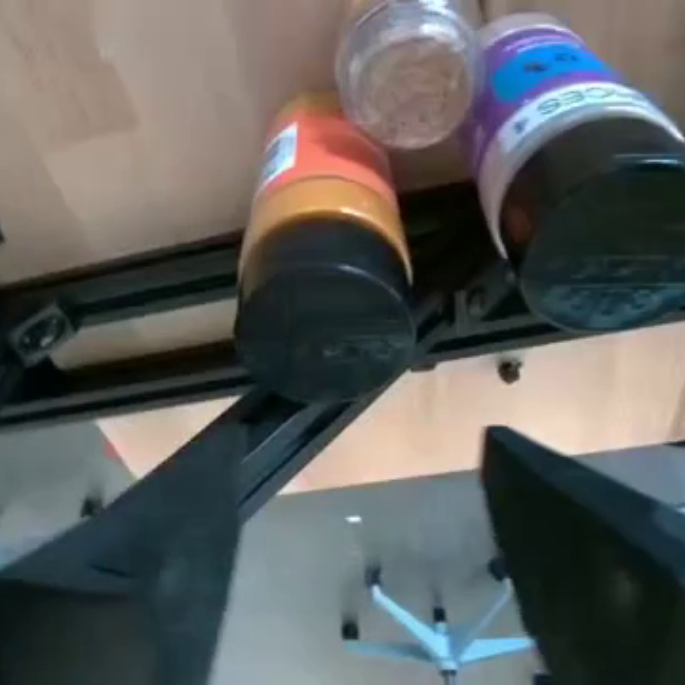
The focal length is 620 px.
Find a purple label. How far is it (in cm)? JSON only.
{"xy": [539, 59], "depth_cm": 16.8}
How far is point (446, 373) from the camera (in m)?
0.313
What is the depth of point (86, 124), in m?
0.233
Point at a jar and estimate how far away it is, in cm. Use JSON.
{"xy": [324, 326], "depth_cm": 15.3}
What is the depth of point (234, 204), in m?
0.255
